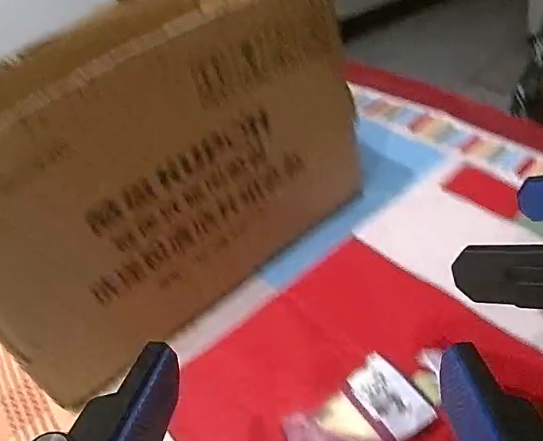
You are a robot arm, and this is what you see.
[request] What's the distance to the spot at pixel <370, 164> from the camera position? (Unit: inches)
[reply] 13.8 in
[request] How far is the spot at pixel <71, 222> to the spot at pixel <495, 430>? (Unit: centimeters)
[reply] 17.7 cm
